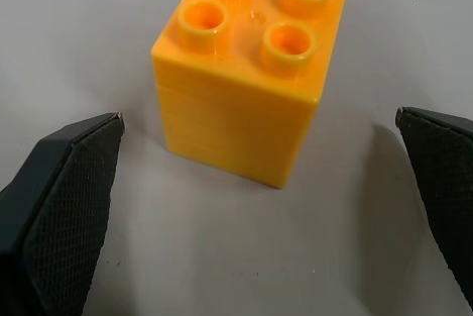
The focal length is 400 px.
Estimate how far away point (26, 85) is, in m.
0.110
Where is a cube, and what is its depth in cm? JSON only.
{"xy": [246, 79], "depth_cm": 7.2}
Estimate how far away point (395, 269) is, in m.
0.086
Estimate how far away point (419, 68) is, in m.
0.119
